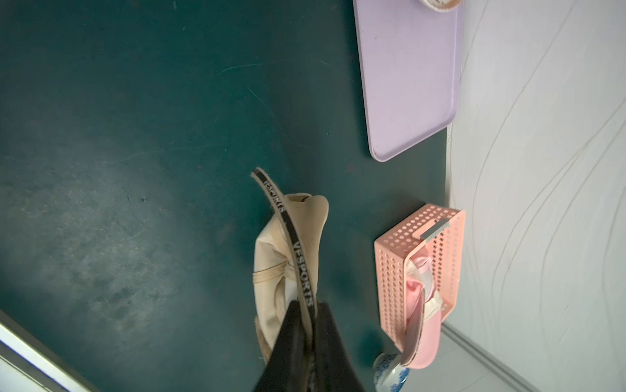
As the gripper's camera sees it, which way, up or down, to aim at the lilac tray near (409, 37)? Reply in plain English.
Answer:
Should be up.
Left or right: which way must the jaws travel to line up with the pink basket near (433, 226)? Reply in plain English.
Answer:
Right, I think.
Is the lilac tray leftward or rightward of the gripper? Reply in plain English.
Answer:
The answer is right.
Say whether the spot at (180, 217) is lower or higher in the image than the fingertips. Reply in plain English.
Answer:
The spot at (180, 217) is higher in the image.
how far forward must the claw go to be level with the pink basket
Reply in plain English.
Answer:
That'd be 0.298 m.
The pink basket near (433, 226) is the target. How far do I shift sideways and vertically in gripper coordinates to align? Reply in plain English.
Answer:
It's 0.249 m right and 0.172 m down.
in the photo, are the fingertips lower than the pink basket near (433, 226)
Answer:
Yes.
